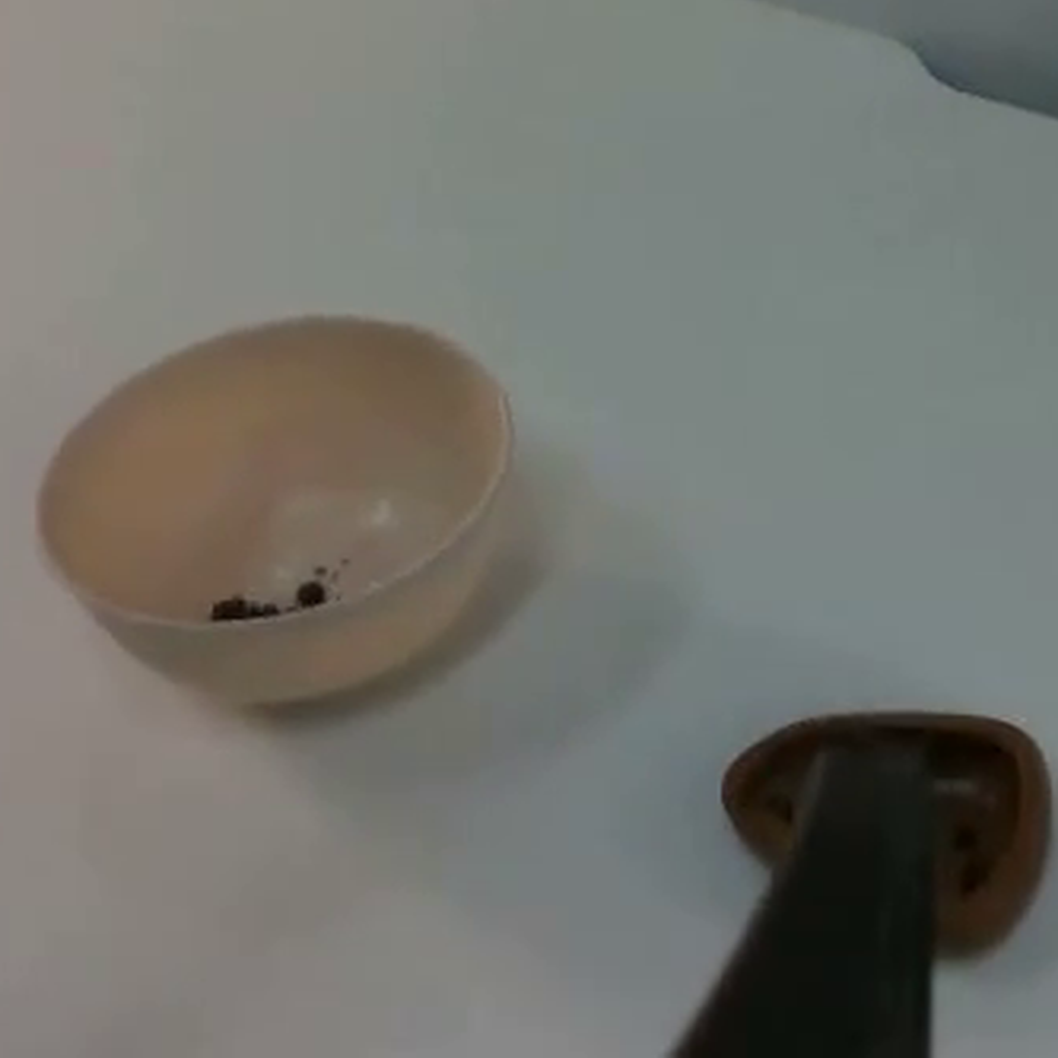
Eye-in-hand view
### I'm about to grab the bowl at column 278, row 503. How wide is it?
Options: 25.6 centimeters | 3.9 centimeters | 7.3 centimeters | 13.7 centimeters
13.7 centimeters

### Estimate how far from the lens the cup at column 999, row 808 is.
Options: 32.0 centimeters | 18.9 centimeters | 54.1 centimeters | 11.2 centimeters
54.1 centimeters

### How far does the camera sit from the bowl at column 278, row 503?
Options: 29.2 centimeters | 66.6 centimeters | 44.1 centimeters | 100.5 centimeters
66.6 centimeters

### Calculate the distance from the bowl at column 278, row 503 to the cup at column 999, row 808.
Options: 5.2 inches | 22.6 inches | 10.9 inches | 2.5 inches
10.9 inches

